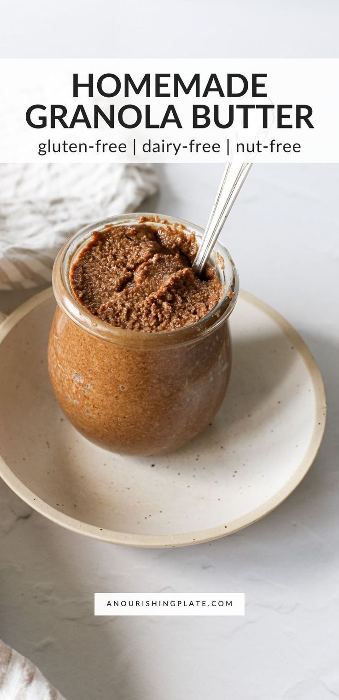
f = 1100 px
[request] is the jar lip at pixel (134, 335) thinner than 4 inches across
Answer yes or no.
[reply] Yes
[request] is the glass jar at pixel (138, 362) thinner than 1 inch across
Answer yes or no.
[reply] No
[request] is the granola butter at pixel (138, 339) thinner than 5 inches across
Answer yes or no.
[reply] Yes
